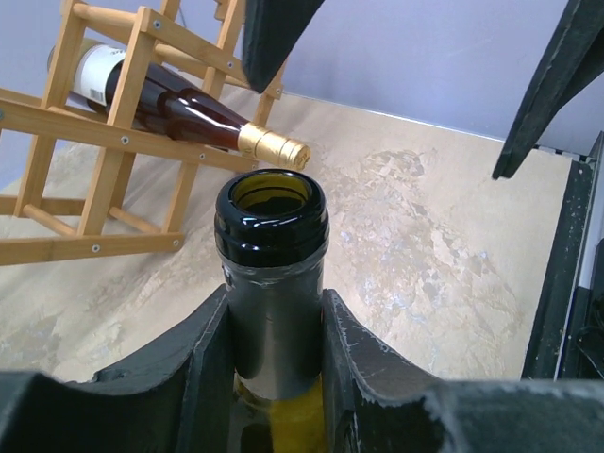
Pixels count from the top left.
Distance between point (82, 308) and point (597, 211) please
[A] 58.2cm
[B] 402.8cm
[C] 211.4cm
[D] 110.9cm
[A] 58.2cm
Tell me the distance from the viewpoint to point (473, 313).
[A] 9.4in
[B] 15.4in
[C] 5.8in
[B] 15.4in
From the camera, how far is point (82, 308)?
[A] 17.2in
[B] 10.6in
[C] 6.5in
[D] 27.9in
[A] 17.2in
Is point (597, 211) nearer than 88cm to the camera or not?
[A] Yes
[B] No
[A] Yes
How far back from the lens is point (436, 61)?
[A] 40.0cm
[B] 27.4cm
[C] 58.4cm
[C] 58.4cm
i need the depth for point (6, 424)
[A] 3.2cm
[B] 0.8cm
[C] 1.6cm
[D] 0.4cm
[A] 3.2cm
